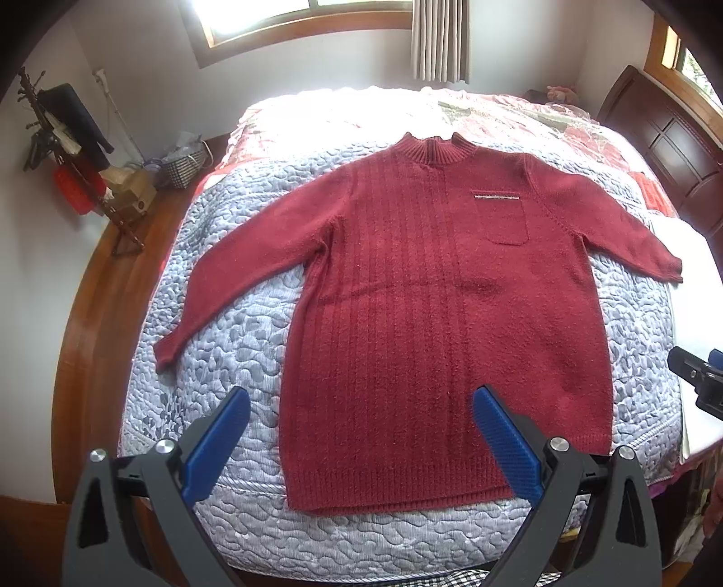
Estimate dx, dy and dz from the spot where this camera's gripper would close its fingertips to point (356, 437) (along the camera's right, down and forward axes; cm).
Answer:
(-0.6, 11.7, 16.3)

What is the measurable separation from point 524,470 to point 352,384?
0.263m

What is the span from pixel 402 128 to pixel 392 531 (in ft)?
3.801

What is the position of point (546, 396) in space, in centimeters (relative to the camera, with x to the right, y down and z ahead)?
(24.5, 12.0, 29.2)

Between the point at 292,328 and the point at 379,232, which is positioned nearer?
the point at 292,328

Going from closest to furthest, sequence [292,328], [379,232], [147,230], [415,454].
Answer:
1. [415,454]
2. [292,328]
3. [379,232]
4. [147,230]

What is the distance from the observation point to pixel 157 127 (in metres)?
1.354

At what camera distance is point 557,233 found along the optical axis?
0.370 metres

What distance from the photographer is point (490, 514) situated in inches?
9.92

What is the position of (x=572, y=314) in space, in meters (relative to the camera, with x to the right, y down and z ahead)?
(0.312, 0.013, 0.323)

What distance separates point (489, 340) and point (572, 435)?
0.627 ft

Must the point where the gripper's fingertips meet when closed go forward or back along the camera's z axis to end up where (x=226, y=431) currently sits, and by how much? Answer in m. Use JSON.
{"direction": "back", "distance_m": 0.043}

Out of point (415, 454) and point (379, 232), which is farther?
point (379, 232)

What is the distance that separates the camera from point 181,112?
131.3 centimetres

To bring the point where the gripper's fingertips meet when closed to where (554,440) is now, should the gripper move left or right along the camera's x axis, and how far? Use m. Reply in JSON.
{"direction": "right", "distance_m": 0.061}

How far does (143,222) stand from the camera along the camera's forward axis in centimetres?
157.5

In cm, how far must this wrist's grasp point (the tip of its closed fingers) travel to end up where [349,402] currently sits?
19.6

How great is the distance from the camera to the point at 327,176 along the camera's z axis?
18.33 inches

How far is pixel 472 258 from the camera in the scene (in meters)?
0.377

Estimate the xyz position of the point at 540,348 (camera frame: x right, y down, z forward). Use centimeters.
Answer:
(24.4, 5.7, 31.8)

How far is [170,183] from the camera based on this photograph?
5.458ft

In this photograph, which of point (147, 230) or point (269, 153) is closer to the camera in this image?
point (269, 153)

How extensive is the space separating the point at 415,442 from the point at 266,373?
19.9 centimetres

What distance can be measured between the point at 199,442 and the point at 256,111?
1.462 meters

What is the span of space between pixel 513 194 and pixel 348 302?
0.347 metres

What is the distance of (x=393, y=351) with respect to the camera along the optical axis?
0.329 m

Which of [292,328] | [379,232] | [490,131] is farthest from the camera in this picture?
[490,131]
